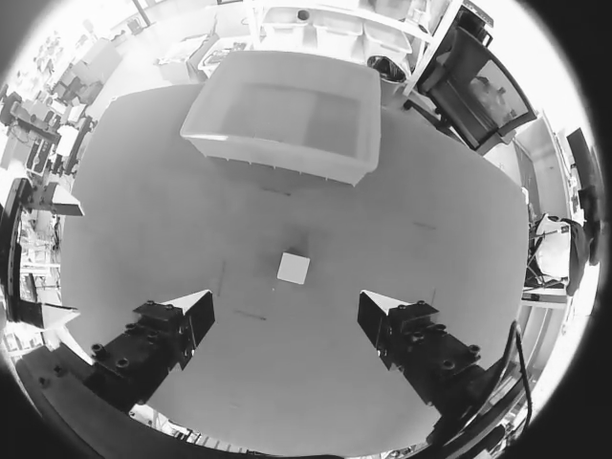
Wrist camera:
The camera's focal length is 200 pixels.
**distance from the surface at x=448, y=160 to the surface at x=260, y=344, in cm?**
Best guess: 40.4 centimeters.

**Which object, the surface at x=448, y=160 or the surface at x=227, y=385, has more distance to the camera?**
The surface at x=448, y=160 is deeper.

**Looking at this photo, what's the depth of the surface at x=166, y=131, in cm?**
Depth: 26.9 centimeters.

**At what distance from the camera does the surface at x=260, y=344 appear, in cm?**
22.5 centimeters or so.

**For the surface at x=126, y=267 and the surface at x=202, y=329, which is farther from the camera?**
The surface at x=126, y=267 is the farther one.

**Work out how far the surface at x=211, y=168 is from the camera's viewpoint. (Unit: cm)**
Close to 25.7 centimeters.

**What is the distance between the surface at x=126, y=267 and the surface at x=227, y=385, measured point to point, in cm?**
roughly 24.3 centimeters

